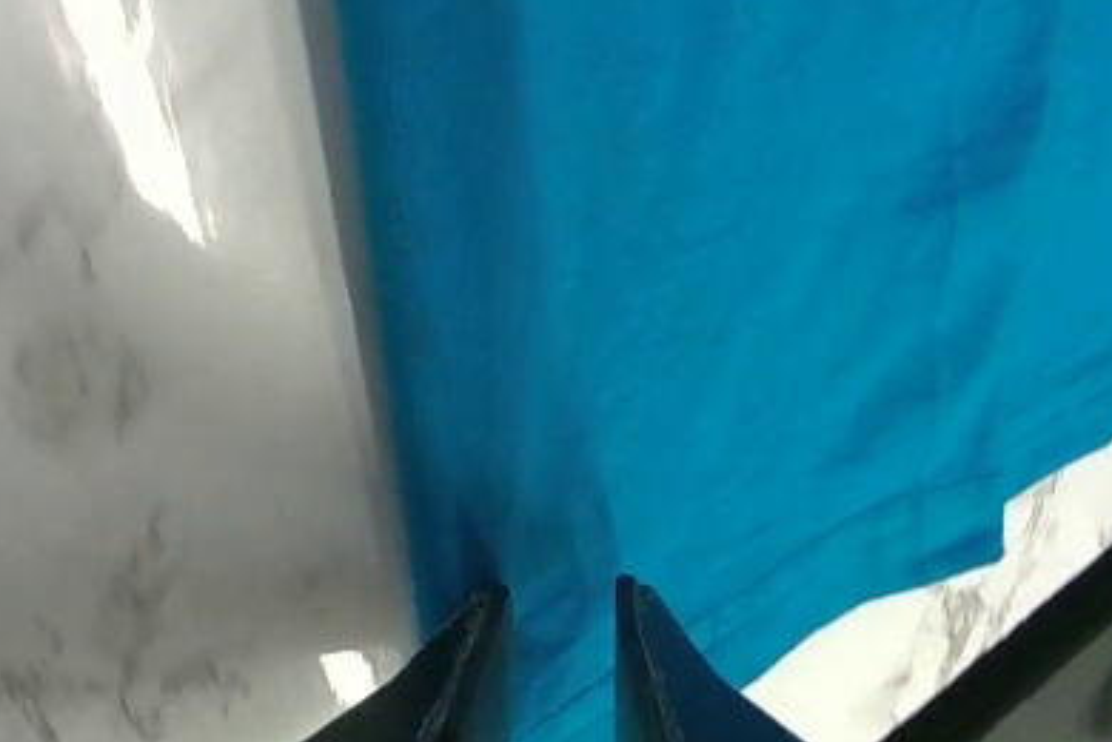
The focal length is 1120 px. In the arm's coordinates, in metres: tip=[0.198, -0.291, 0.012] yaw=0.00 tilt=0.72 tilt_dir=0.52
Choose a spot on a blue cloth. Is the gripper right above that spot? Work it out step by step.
Blue cloth: at (836, 144)
Going straight down, the gripper lands at: (525, 593)
Error right in the image ≈ 0.053 m
Error up in the image ≈ 0.053 m
Image right, in the arm's axes = (cos(yaw), sin(yaw)) = (cos(0.00), sin(0.00)) = (1.000, 0.000)
Image up, in the arm's axes = (-sin(yaw), cos(yaw)) = (0.000, 1.000)
Move = error right * image right + error up * image up = 0.053 * (1.000, 0.000) + 0.053 * (0.000, 1.000) = (0.053, 0.053) m
Goal = tip + move = (0.198, -0.291) + (0.053, 0.053) = (0.251, -0.238) m
Distance to move = sqrt(0.053^2 + 0.053^2) = 0.075 m
Lined up (within 0.02 m)? 0.075 >= 0.02, so no
